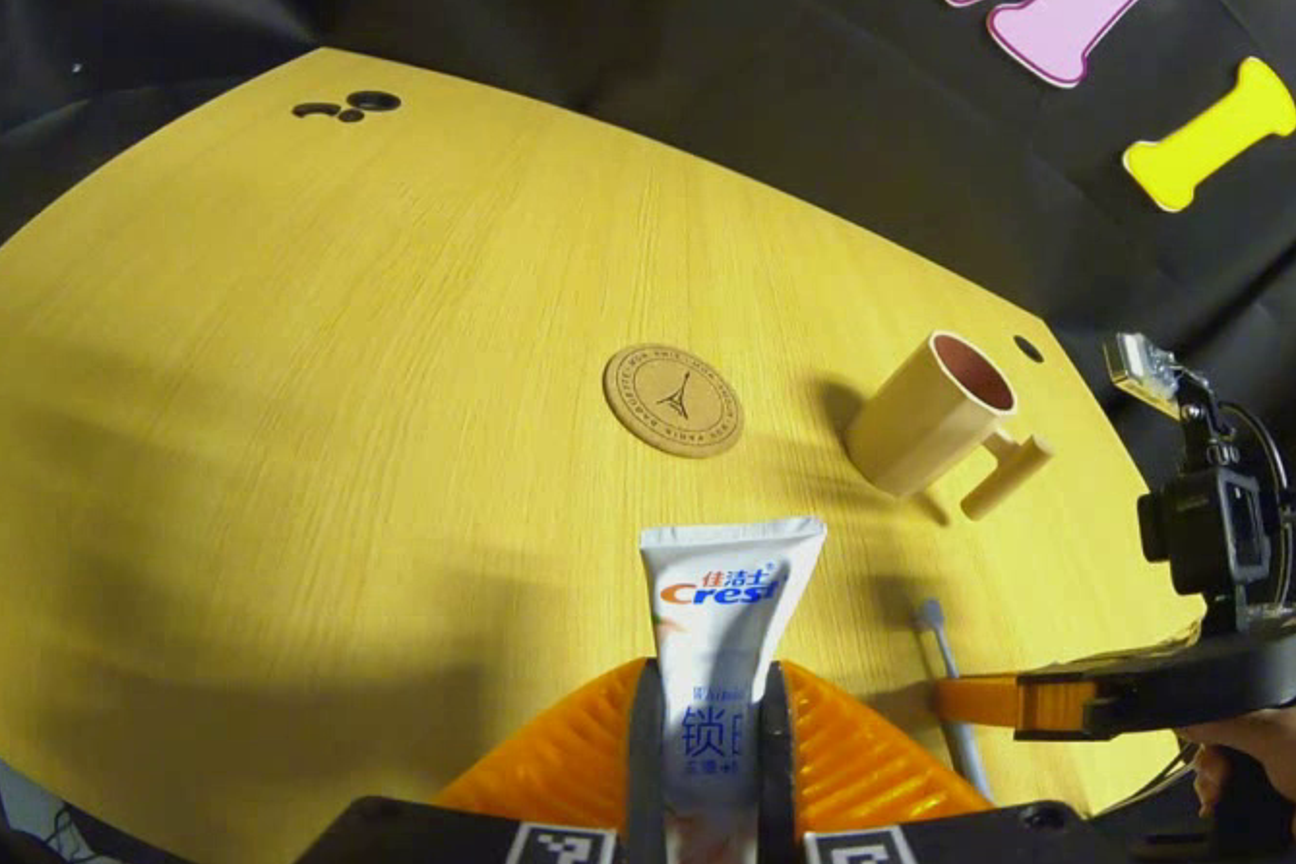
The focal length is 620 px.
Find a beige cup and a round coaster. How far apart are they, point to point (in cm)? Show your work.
Beige cup: at (942, 405), depth ≈ 37.4 cm
Round coaster: at (675, 405), depth ≈ 39.2 cm
Difference across the image ≈ 16.9 cm
Depth difference = 39.2 - 37.4 = 1.8 cm
Straight-line distance = sqrt(difference across the image^2 + depth difference^2) = sqrt(16.9^2 + 1.8^2) = 17.0 cm
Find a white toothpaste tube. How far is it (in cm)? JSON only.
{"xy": [727, 570], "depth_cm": 12.6}
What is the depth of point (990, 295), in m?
0.85
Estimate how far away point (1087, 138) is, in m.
0.59
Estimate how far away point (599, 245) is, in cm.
48.3
